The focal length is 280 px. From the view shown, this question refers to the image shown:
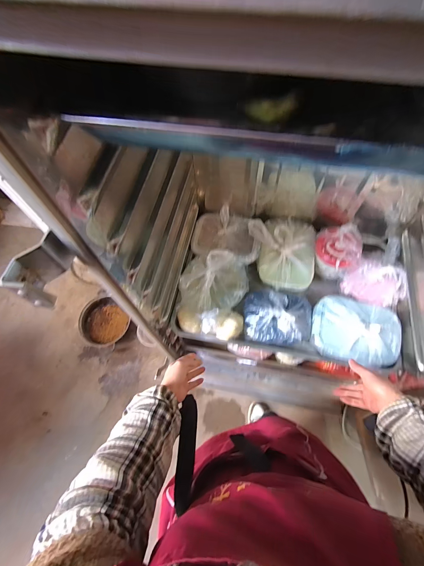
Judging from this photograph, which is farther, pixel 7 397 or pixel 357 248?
pixel 7 397

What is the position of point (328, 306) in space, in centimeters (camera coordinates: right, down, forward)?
(29.5, 6.0, 69.6)

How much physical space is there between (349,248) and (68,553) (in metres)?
0.765

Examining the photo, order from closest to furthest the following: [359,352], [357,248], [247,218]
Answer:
1. [359,352]
2. [357,248]
3. [247,218]

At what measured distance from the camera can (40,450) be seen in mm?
1159

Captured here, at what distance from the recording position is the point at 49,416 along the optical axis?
3.952 feet

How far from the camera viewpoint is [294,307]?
68.1 cm

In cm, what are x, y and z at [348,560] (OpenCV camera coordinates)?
(9.9, 20.1, 19.9)

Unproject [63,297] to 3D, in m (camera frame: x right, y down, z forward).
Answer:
(-0.740, 0.074, 1.375)

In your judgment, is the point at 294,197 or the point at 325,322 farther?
the point at 294,197

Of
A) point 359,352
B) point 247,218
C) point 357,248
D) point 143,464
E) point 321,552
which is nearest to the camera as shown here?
point 321,552

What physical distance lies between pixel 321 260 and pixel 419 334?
28.3 cm

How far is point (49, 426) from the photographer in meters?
1.192

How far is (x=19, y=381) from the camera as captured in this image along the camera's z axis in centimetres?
123.6

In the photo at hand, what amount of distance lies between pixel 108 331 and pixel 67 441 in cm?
48.6

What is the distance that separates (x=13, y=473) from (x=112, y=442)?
1112 mm

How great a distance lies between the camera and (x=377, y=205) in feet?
2.691

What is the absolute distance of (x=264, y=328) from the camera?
2.218 feet

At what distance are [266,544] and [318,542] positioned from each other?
0.132 ft

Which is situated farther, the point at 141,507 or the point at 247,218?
the point at 247,218

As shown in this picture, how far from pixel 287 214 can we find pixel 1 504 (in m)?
1.526

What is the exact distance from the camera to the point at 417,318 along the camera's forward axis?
632 millimetres

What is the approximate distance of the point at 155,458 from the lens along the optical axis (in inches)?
16.12
